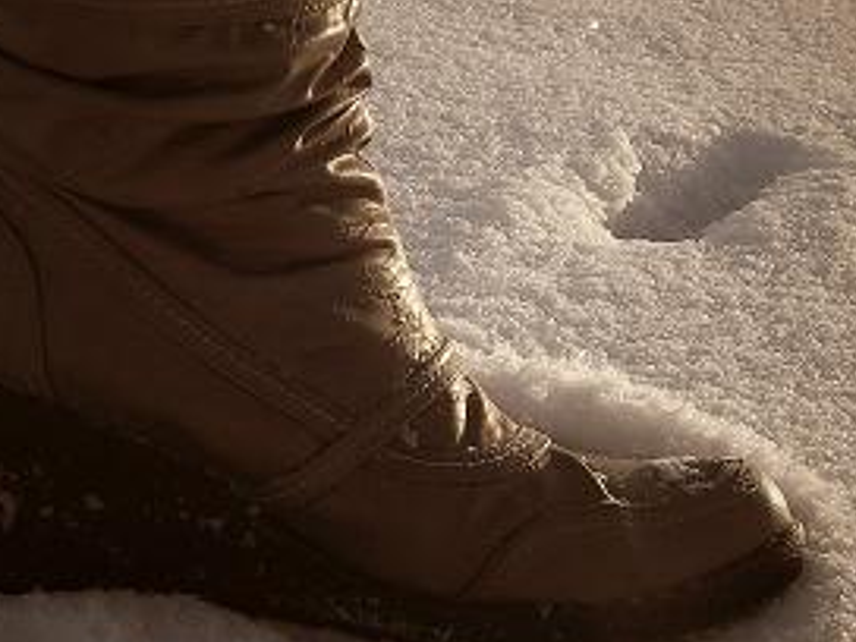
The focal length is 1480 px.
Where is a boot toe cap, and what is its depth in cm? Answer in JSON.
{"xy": [656, 546], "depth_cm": 43.4}
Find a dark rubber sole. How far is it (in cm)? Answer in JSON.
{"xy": [193, 530], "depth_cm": 42.1}
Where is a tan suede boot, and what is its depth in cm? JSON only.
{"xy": [231, 328], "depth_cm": 40.6}
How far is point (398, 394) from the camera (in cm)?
42.0
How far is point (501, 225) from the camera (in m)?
0.601
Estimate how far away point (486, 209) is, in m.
0.609
